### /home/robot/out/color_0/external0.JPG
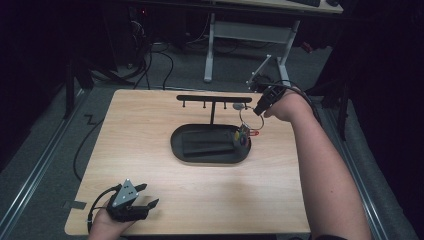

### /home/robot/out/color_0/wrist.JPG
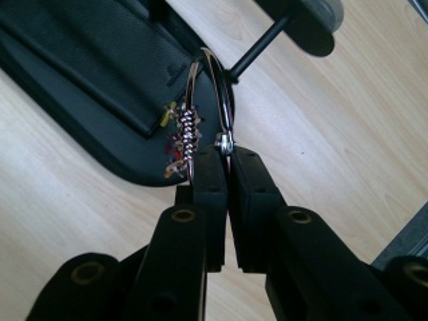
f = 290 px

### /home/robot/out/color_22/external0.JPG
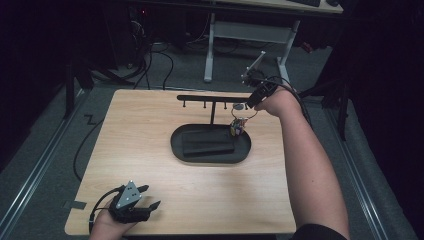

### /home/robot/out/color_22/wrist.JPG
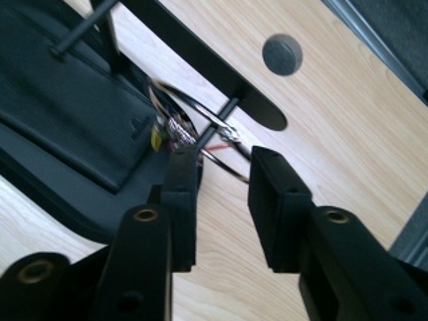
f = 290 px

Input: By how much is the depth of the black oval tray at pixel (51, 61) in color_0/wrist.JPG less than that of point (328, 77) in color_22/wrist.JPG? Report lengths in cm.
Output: 7.9
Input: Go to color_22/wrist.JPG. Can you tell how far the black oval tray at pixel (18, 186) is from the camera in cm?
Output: 27.1
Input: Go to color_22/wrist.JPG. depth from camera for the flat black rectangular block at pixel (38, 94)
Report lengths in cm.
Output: 27.8
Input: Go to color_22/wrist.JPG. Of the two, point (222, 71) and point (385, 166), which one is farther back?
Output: point (385, 166)
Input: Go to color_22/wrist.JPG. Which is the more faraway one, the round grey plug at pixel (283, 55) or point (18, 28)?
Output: round grey plug at pixel (283, 55)
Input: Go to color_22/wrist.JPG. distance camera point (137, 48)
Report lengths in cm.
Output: 30.1
